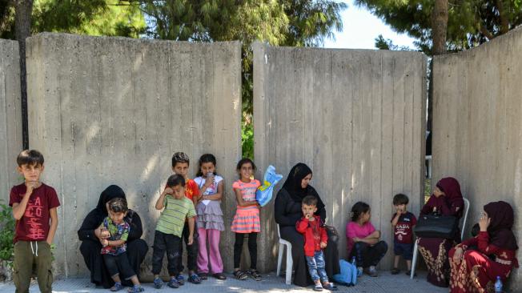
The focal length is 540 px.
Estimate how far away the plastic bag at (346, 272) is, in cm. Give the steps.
Edge pixels: (344, 259), (344, 285)
Actual size: about 26.4 cm
Size in pixels = 285 - 259 = 26 px
Depth = focal length * actual size / size in pixels = 540 * 26.4 / 26 = 548.3 cm
